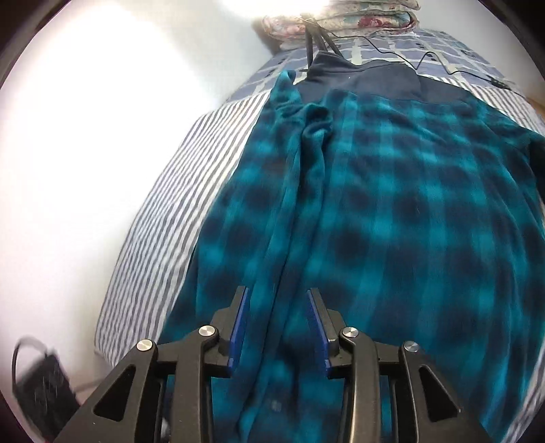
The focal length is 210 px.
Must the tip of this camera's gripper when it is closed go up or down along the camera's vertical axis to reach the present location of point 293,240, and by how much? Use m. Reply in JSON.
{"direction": "up", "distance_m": 0.033}

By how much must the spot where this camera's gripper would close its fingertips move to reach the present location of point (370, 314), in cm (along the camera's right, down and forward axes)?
(7.5, 2.4, 1.4)

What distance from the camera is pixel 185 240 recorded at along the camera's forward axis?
30.3cm

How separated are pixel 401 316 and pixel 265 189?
18.6 cm

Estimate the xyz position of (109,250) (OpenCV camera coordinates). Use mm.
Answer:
(-401, 34, 399)

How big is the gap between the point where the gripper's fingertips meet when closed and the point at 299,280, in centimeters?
5.3

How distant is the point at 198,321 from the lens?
0.191 meters

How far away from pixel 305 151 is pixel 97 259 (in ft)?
1.665

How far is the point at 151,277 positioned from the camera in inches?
12.04

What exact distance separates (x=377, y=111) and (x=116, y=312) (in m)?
0.597

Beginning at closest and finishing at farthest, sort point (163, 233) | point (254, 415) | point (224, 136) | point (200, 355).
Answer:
point (200, 355), point (254, 415), point (163, 233), point (224, 136)

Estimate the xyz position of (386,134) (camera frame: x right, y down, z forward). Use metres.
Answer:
(0.151, -0.135, 0.222)

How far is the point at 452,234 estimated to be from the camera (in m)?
0.136

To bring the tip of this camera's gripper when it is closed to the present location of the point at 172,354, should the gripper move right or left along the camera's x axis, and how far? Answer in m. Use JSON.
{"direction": "left", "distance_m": 0.041}

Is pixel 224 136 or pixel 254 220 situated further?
pixel 224 136

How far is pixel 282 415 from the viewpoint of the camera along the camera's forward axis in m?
0.133

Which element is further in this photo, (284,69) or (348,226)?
(284,69)

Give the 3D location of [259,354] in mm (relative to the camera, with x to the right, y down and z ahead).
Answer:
(-11, 94, 149)

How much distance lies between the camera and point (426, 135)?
0.194 m

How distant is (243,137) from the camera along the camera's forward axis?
1.232 feet

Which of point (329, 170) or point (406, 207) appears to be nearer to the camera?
point (406, 207)

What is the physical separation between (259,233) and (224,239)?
0.135 ft

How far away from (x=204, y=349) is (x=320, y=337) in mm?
47

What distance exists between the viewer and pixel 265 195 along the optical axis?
8.93 inches

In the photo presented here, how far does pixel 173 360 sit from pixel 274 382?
120 mm

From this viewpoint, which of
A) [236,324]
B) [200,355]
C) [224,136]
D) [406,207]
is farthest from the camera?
[224,136]

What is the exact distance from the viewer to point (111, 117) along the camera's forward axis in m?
0.332
